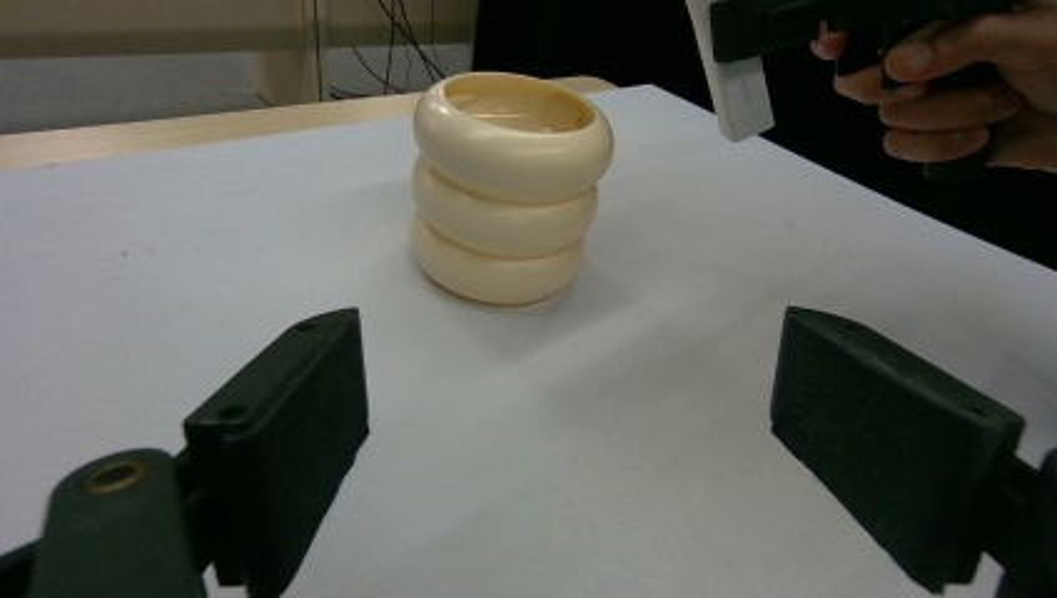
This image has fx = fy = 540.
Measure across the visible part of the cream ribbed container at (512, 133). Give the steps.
Physical size ~ 13.0 cm
Opposite edges: (506, 303), (515, 76)
Size in the image = sqrt((515 - 506)**2 + (303 - 76)**2) = 227 px
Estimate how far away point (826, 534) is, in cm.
23.1
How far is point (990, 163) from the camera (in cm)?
25.2
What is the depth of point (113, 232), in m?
0.298
